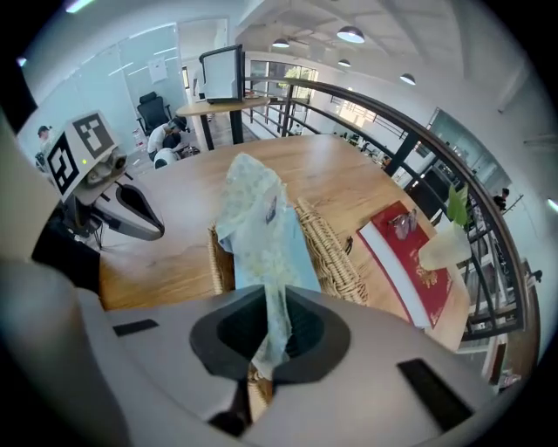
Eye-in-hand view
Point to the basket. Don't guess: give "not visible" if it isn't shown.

(332, 253)

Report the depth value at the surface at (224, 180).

Roughly 328 mm.

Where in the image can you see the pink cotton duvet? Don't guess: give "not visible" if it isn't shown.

not visible

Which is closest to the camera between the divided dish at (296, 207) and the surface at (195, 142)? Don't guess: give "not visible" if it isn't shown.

not visible

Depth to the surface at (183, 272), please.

Roughly 198 mm.

